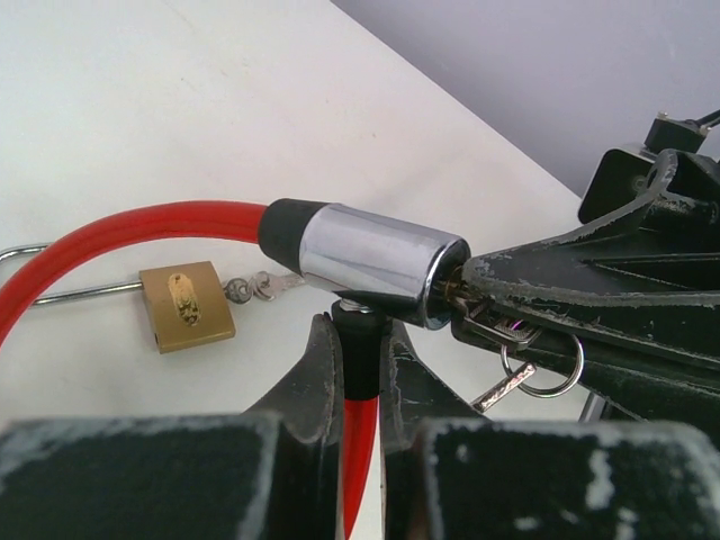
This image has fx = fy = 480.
Q1. 6.9 centimetres: is the surface at <485, 267> farther than that from the camera? Return JSON.
A1. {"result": true}

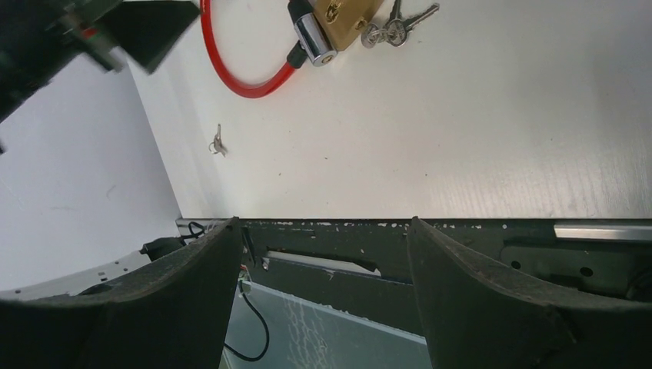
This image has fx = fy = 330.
Q2. 18 centimetres: is the surface at <474, 144> farther than that from the camera? Return JSON.
A2. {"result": true}

